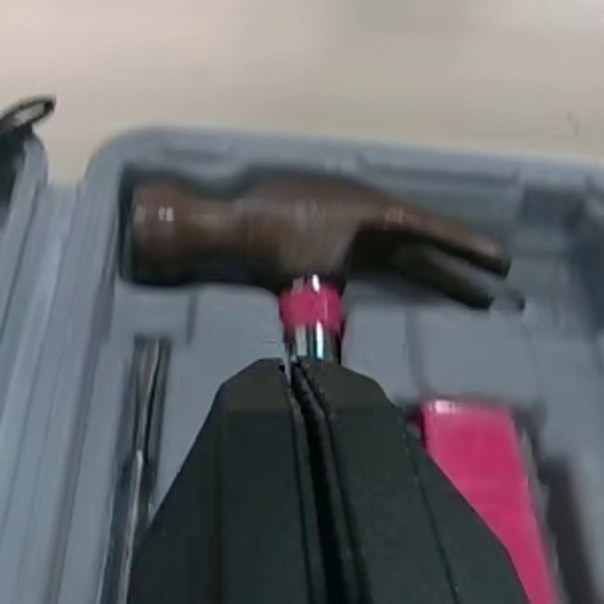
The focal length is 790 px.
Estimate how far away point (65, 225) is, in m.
0.163
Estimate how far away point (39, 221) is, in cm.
16.4
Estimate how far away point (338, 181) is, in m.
0.175
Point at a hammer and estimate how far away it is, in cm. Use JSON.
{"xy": [289, 235], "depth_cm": 16.2}
